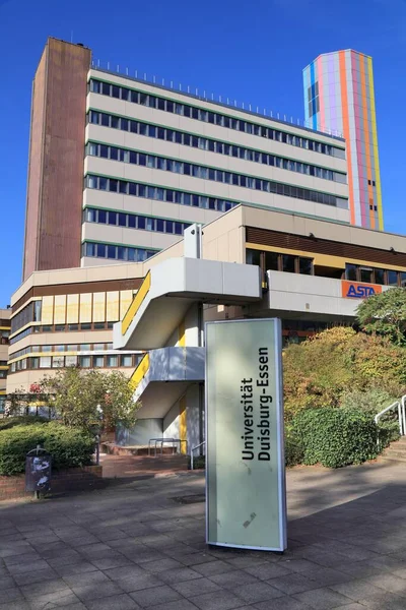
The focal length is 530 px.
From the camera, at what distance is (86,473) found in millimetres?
12383

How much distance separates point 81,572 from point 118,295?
3751 cm

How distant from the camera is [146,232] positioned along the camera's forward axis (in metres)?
50.3

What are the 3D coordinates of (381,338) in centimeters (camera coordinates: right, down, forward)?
(660, 122, 1970)

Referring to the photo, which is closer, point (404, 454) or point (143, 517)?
point (143, 517)

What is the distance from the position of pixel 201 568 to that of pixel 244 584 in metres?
0.70

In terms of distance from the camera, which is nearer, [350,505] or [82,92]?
[350,505]

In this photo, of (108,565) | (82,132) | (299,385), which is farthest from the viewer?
(82,132)

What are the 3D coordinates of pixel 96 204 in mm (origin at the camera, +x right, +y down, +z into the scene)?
(-9835, -9270, 49281)

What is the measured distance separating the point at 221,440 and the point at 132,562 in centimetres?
180

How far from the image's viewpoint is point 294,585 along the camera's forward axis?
17.7ft

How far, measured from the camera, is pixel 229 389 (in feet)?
23.2

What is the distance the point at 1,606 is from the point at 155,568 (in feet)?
5.57

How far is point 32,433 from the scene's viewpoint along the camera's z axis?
12641 millimetres

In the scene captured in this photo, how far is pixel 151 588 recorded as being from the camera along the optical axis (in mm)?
5406

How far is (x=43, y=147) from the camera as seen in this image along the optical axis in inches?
2026

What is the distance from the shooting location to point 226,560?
6305 mm

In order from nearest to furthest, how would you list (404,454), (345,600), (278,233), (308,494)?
(345,600)
(308,494)
(404,454)
(278,233)

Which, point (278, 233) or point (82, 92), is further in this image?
point (82, 92)

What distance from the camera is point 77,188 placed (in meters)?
50.6

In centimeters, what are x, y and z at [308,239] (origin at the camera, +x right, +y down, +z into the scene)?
(505, -314, 2553)

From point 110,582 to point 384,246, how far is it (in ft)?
83.2

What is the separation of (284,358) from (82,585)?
49.9ft
